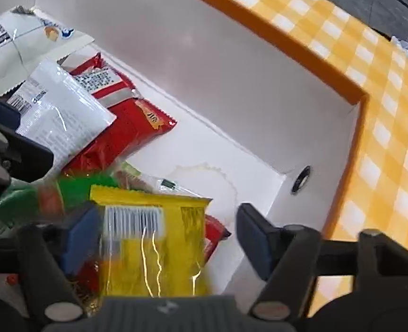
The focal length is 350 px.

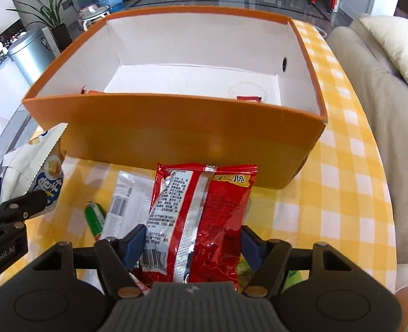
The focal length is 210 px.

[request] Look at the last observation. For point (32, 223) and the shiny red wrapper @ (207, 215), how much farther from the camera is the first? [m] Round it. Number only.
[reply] 0.08
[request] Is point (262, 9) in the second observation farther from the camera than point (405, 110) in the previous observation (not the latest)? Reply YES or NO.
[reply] YES
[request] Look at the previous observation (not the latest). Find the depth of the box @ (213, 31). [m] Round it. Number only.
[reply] 0.22
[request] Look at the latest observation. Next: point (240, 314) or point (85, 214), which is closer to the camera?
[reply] point (240, 314)
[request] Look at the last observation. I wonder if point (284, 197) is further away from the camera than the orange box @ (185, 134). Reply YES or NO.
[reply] YES
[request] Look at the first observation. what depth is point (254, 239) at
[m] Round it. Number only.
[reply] 0.11
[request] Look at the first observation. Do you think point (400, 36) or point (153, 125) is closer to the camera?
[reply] point (153, 125)
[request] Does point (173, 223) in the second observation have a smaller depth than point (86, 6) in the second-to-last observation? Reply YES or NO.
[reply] YES
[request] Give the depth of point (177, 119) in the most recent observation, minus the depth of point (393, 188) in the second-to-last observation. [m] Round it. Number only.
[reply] -0.17
